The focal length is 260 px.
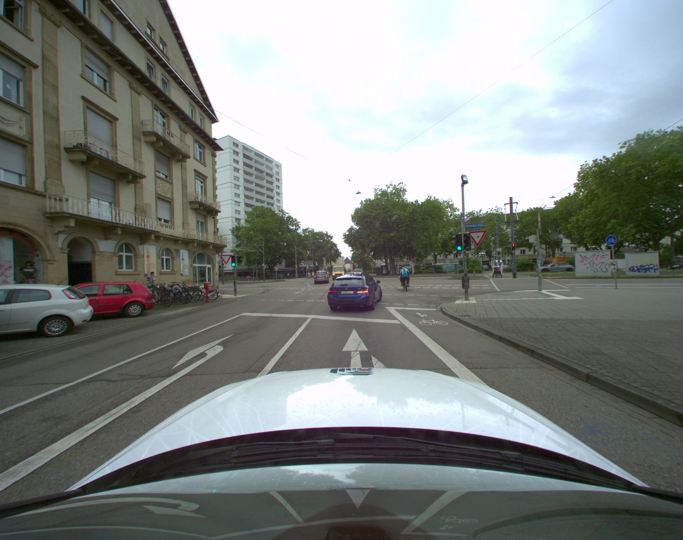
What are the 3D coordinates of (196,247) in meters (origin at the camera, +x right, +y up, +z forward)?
(-13.63, 2.07, 24.80)

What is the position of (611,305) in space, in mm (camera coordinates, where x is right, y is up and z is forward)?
(8344, -1090, 7786)

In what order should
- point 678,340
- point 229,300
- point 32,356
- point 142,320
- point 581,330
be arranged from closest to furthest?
point 678,340, point 581,330, point 32,356, point 142,320, point 229,300

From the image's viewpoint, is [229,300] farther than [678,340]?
Yes

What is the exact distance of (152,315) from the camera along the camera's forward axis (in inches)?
438

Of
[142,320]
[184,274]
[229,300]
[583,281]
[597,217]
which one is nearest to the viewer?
[142,320]

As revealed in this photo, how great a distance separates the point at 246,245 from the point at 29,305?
6978cm

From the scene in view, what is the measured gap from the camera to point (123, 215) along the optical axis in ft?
55.8

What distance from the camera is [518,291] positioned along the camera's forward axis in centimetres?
1501

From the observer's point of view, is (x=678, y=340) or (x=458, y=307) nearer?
(x=678, y=340)

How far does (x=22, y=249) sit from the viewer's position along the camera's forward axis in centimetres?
1344

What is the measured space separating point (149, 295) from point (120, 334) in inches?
138

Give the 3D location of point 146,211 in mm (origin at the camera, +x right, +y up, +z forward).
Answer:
(-13804, 4107, 18670)

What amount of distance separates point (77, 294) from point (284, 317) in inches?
255

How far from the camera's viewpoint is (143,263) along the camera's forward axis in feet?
60.4

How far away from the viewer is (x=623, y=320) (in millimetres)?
5758

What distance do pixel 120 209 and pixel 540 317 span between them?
2243cm

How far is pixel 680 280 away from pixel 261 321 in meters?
26.0

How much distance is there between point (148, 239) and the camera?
18214 mm

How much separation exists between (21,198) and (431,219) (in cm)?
5420

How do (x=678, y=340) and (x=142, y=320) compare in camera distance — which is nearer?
(x=678, y=340)

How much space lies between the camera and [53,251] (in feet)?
42.5

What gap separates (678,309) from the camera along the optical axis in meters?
6.56
